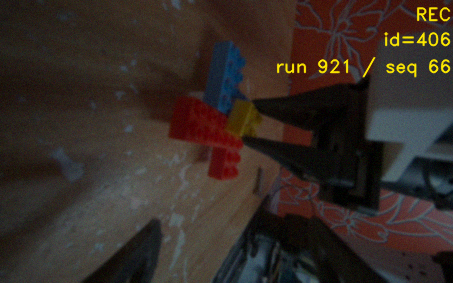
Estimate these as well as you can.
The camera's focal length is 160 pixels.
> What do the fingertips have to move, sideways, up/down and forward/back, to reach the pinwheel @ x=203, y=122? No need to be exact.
21 millimeters left, then 40 millimeters up, then 57 millimeters forward
